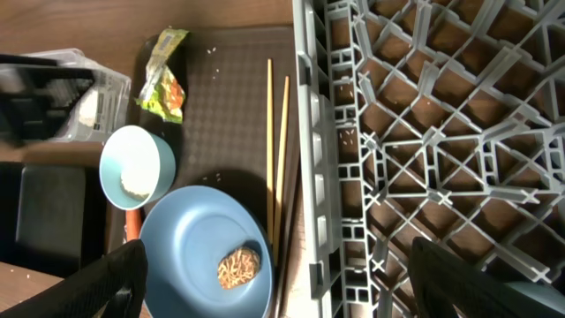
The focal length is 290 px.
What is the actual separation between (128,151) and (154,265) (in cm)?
17.4

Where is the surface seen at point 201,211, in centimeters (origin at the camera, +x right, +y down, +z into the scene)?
(-10.8, 7.5, 39.8)

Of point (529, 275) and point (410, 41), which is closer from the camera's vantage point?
point (529, 275)

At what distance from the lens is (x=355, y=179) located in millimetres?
321

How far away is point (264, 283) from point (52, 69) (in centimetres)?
31.6

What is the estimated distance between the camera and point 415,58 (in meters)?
0.312

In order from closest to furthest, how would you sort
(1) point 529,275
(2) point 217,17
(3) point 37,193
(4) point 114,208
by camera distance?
1. (1) point 529,275
2. (2) point 217,17
3. (4) point 114,208
4. (3) point 37,193

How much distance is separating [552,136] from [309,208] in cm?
22.8

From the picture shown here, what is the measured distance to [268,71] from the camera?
1.247 ft

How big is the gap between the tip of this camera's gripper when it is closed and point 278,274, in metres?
0.287

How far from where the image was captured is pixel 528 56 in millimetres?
263

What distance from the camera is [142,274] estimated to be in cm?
9.2

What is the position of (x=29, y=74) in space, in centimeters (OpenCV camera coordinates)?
(-21.0, -6.9, 23.8)

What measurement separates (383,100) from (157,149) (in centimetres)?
29.8

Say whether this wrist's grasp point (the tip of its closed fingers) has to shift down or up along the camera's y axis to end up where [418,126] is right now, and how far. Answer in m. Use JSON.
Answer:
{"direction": "up", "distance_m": 0.068}

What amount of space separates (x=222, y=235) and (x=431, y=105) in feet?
0.988

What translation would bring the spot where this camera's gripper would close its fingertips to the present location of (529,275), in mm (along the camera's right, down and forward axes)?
(180, 50, 110)

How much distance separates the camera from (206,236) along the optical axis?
400 millimetres

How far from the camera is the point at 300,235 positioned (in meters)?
0.354

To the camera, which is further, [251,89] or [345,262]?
[251,89]

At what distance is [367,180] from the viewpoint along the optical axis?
0.319 metres

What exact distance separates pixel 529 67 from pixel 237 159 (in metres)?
0.331

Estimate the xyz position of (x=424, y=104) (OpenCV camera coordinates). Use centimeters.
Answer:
(15.5, -5.7, 30.6)

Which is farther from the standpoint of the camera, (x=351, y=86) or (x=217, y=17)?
(x=217, y=17)

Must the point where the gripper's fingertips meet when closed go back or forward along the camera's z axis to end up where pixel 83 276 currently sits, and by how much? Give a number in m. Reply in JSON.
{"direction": "back", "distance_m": 0.028}

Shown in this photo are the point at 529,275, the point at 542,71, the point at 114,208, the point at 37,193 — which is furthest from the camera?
the point at 37,193

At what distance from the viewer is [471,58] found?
29.0 centimetres
